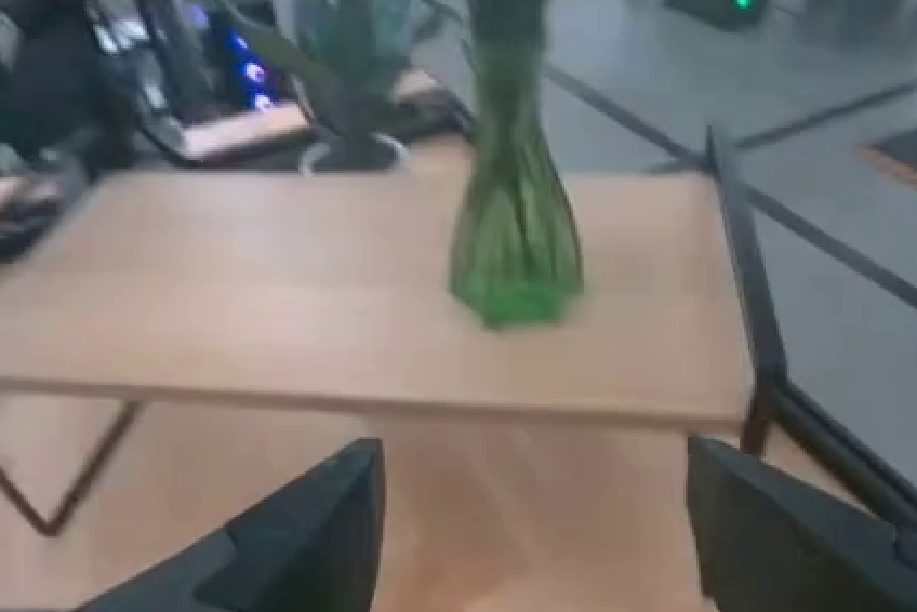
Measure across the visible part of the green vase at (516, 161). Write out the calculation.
Physical size ≈ 12.2 cm
Edges: (516, 44), (516, 325)
Size in pixels = 325 − 44 = 281 px
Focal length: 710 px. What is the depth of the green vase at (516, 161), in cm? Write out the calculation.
Depth = focal length × physical size / size in pixels = 710 × 12.2 / 281 = 30.8 cm
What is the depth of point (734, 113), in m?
2.523
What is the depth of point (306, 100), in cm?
54.5
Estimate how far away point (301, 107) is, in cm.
55.4
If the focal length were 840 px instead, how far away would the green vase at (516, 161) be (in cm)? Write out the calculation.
Depth = focal length × physical size / size in pixels = 840 × 12.2 / 281 = 36.5 cm
